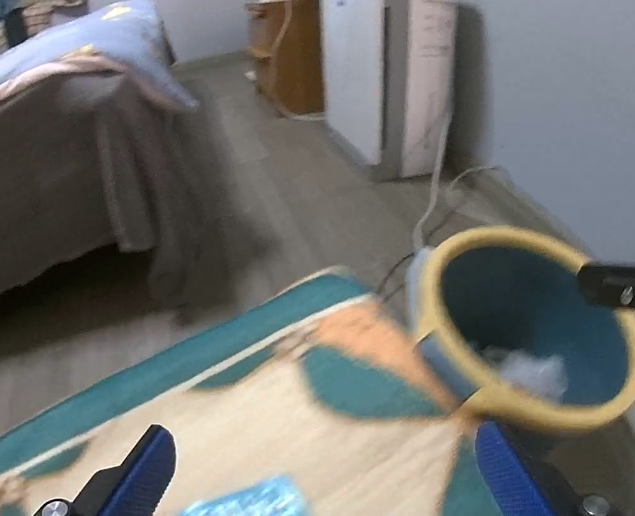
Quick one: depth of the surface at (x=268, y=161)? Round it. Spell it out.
One hundred twenty-one centimetres.

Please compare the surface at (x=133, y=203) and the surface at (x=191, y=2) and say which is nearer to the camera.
The surface at (x=133, y=203).

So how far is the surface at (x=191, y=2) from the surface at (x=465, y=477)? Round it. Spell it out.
Three hundred twenty-three centimetres.

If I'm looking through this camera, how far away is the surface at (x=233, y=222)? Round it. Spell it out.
Ninety-five centimetres.

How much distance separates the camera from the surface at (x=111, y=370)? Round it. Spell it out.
Sixty-two centimetres.

